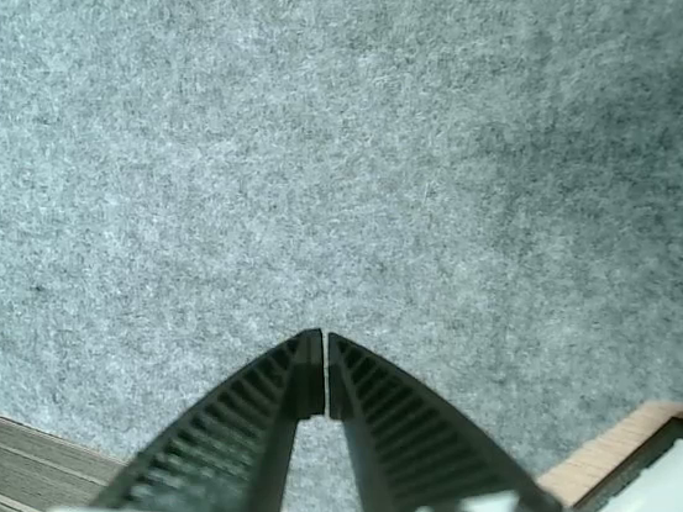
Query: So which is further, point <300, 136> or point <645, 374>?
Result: point <300, 136>
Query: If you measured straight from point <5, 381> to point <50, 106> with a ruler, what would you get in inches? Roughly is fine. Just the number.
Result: 6
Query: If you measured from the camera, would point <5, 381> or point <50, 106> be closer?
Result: point <50, 106>
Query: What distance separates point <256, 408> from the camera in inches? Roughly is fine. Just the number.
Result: 4
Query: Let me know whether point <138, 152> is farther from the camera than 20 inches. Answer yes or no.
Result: No.
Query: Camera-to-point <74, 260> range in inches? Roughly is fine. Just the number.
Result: 11
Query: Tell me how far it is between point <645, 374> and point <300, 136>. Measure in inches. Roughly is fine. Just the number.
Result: 6
